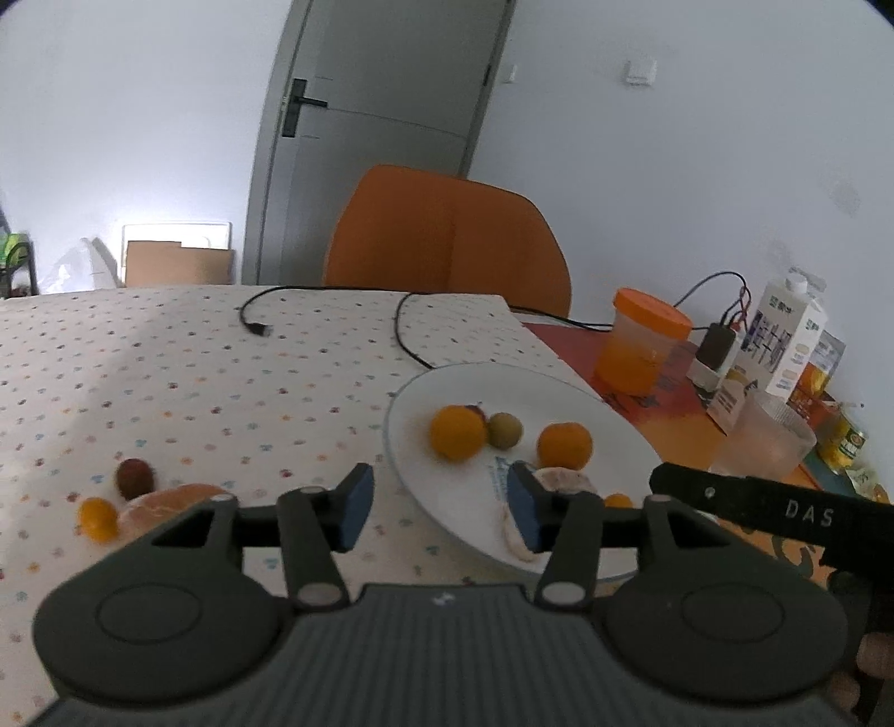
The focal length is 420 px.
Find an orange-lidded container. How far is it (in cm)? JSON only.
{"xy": [647, 329], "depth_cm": 42.3}
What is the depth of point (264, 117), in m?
1.218
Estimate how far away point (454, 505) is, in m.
0.241
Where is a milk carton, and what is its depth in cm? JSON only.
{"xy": [786, 326], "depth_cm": 36.1}
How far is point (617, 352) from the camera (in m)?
0.464
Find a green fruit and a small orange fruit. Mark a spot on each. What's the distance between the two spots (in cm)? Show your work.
Green fruit: at (504, 430), depth ≈ 29.8 cm
Small orange fruit: at (563, 445), depth ≈ 28.0 cm
Gap in the image plane ≈ 4.1 cm
Depth gap = 29.8 - 28.0 = 1.8 cm
Total distance = √(gap in the image plane² + depth gap²) = √(4.1² + 1.8²) = 4.5 cm
